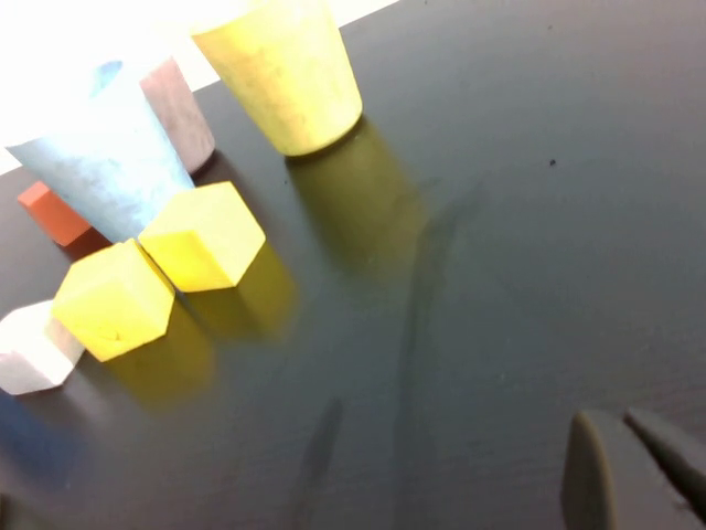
Can you tell me which is farther away, pixel (244, 309) or pixel (623, 151)? Answer in a sentence. -> Of pixel (244, 309) and pixel (623, 151), the one farther from the camera is pixel (244, 309).
From the camera's point of view, which is nearer: pixel (89, 133) or pixel (380, 406)? Answer in a sentence. -> Depth-wise, of pixel (89, 133) and pixel (380, 406), the nearer is pixel (380, 406).
What's the additional depth of pixel (607, 138) compared with pixel (554, 290)? Answer in a sentence. -> The depth of pixel (607, 138) exceeds that of pixel (554, 290) by 4.3 cm.
How far are pixel (244, 309) and pixel (623, 151) from each other? Answer in a sentence. -> The actual distance between pixel (244, 309) and pixel (623, 151) is close to 15.6 cm.
Is distance camera to pixel (575, 63) smaller than 13 cm? (Y/N) -> N
